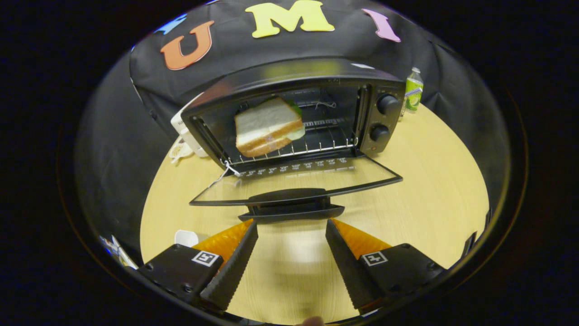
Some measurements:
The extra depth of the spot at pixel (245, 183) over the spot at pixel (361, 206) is 2.6in.
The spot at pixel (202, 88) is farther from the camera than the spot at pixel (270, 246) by 11.9in.
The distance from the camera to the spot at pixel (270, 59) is 17.8in.
